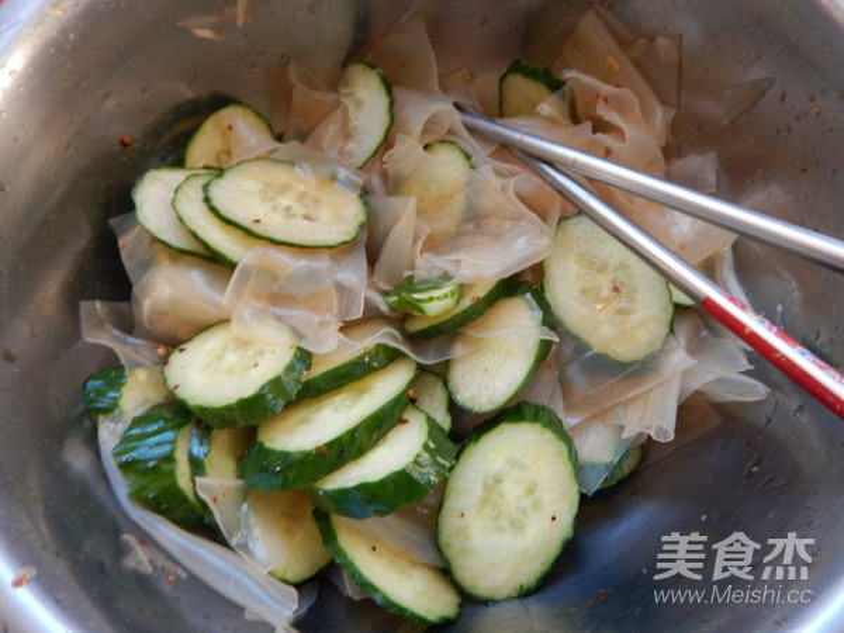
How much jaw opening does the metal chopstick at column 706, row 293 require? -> The true width of the metal chopstick at column 706, row 293 is 6 millimeters.
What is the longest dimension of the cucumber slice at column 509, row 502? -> End to end, the cucumber slice at column 509, row 502 spans about 55 millimeters.
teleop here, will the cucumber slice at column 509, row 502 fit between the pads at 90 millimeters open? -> yes
